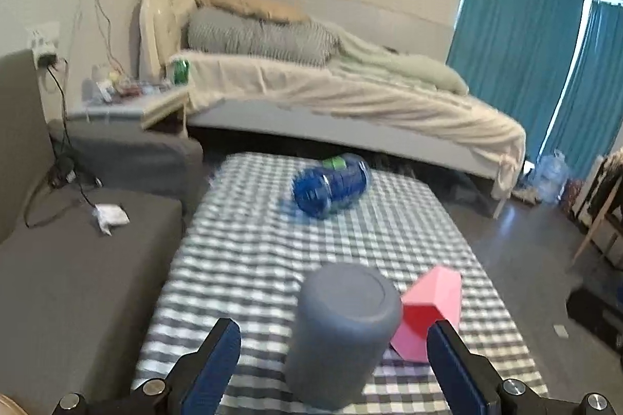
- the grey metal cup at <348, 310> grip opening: 6.0 cm.
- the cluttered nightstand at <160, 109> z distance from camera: 97.6 cm.
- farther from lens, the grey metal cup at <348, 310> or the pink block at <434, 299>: The pink block.
